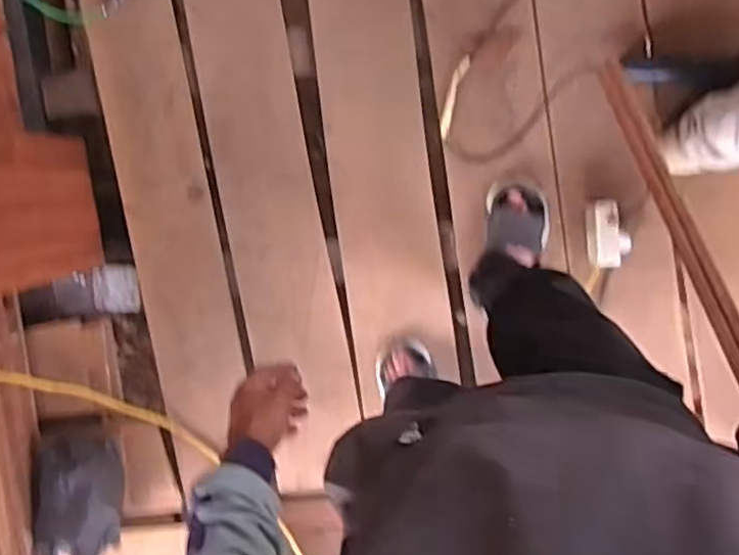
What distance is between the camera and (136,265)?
1.30 meters

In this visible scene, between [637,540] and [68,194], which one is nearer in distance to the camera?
[637,540]

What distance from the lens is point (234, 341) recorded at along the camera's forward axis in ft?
4.42

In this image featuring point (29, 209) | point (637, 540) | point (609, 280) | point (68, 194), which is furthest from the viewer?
point (609, 280)

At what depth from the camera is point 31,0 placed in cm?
129.2

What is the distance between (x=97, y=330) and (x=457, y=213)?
0.76 metres

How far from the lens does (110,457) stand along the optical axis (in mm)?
1287

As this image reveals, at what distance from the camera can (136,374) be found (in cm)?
211.8

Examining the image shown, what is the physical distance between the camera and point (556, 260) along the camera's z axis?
1.27 metres

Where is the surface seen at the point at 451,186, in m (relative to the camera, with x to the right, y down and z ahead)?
(0.150, -0.172, 1.287)

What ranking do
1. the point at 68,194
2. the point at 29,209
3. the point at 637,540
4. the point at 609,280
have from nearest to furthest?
the point at 637,540 → the point at 29,209 → the point at 68,194 → the point at 609,280

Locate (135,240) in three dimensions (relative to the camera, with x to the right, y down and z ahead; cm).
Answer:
(-46.1, -7.2, 129.8)

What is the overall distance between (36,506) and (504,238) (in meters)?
1.00

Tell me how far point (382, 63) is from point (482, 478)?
3.310 ft

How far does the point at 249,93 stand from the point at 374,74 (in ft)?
0.79

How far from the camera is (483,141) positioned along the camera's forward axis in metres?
1.26

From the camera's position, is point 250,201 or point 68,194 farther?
point 250,201

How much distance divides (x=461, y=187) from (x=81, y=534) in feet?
3.10

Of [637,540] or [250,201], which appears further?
[250,201]

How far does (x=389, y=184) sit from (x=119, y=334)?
119.2cm

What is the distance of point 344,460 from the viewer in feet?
2.02

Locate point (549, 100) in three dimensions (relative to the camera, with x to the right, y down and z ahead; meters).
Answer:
(0.322, -0.323, 1.256)

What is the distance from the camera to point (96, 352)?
135.5 centimetres
